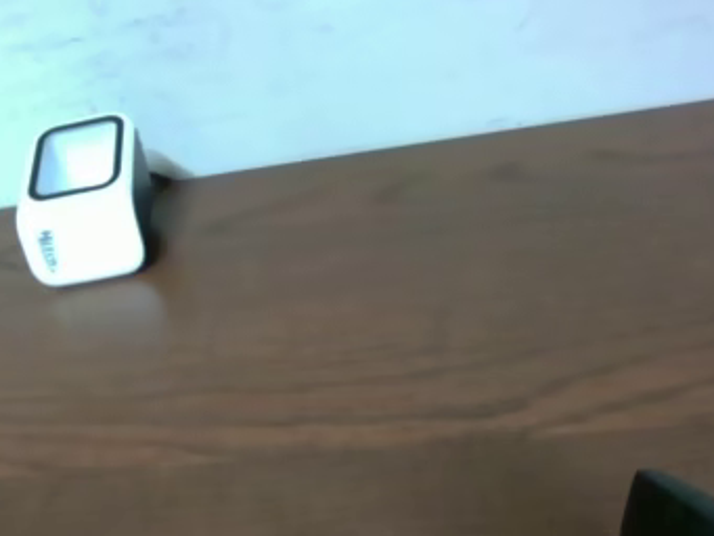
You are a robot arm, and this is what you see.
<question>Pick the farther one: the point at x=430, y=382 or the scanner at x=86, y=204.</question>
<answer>The scanner at x=86, y=204 is farther.</answer>
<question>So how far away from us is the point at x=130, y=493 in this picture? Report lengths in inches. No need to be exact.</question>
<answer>I'd say 12 in.</answer>
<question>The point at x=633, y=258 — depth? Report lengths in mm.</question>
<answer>That's 428 mm.</answer>
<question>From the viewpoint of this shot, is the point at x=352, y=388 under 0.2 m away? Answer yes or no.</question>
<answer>no</answer>
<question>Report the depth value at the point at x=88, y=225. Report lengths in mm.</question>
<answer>I'd say 454 mm.</answer>
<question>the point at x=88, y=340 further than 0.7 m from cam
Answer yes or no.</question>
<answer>no</answer>
